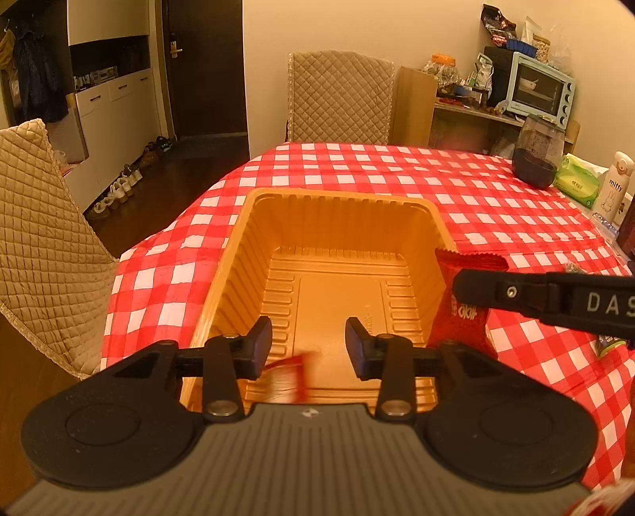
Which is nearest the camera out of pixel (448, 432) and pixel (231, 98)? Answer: pixel (448, 432)
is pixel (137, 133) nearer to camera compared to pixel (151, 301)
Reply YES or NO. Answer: NO
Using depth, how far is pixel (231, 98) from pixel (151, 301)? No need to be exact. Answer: about 9 feet
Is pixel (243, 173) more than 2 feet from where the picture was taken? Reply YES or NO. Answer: NO
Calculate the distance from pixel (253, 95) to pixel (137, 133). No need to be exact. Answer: about 5 feet
